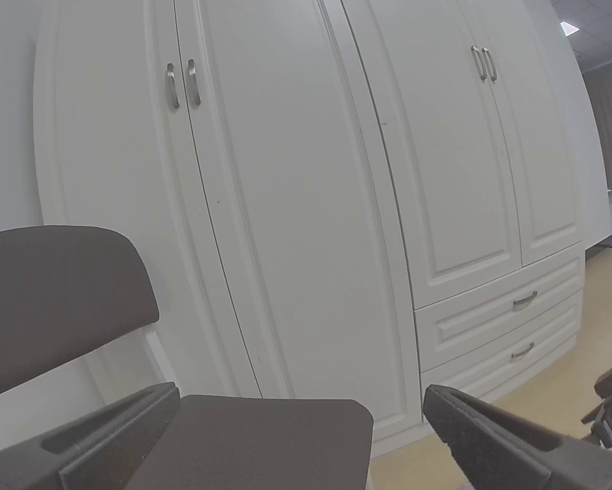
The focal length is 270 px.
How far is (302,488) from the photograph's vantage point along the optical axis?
226mm

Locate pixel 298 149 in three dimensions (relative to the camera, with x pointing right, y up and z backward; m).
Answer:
(-0.014, 0.198, -0.545)

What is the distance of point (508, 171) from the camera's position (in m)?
0.644

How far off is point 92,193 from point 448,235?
820mm

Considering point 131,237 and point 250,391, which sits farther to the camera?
point 250,391

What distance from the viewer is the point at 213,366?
0.547 m

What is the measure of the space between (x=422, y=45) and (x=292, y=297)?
709mm

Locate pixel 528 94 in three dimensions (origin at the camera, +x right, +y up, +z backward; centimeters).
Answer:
(70.4, 48.2, -64.6)

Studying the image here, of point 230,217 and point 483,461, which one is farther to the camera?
point 230,217

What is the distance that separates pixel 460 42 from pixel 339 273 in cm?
73.2

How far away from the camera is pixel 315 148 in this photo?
551 millimetres

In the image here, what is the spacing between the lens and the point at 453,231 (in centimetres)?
62.1

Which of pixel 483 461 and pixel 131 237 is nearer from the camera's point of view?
pixel 483 461

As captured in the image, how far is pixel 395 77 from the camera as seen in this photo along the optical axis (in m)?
0.569

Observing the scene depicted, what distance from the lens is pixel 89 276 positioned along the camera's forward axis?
356mm

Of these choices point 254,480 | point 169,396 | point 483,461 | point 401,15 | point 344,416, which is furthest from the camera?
point 401,15

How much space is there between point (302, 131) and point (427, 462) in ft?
2.989

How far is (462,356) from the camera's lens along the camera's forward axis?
0.655m

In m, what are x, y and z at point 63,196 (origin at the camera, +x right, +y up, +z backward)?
(-0.533, 0.112, -0.466)

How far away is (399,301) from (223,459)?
0.483m

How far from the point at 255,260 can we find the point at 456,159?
541 millimetres

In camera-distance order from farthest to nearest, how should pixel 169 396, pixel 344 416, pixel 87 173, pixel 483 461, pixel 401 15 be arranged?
pixel 401 15 → pixel 87 173 → pixel 344 416 → pixel 169 396 → pixel 483 461

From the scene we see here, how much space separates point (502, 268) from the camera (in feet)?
2.157
